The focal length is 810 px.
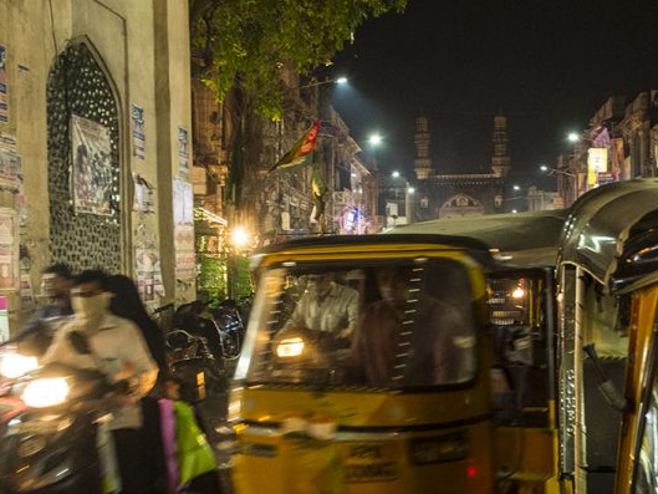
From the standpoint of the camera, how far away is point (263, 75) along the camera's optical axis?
2038 centimetres

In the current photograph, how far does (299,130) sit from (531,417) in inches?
1442

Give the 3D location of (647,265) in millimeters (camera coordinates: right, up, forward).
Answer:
(872, -50, 2140)

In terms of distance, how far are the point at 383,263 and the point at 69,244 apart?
378 inches

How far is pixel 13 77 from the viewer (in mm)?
10483

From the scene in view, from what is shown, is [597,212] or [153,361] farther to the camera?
[153,361]

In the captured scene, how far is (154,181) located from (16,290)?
5.82 m

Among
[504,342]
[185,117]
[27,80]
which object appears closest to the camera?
[504,342]

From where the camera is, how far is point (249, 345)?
4610 mm

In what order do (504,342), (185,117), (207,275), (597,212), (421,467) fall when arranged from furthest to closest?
(207,275), (185,117), (504,342), (421,467), (597,212)

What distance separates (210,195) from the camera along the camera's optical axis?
27051 millimetres

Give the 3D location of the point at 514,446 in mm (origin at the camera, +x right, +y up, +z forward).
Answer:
(1125, -1209, 4798)

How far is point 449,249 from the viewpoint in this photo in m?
4.38

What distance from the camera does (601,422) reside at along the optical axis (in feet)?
13.0

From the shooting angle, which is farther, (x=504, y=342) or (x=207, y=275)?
(x=207, y=275)

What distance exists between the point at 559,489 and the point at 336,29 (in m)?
17.1

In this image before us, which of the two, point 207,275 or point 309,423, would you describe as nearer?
point 309,423

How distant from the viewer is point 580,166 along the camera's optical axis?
60356 millimetres

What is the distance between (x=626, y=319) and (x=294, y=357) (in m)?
1.83

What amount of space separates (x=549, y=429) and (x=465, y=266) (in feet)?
4.05

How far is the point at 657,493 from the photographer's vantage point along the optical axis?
2.26 meters

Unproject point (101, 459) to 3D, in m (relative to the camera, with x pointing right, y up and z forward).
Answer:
(-1.51, -1.43, 5.60)

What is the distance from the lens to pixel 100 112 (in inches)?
562
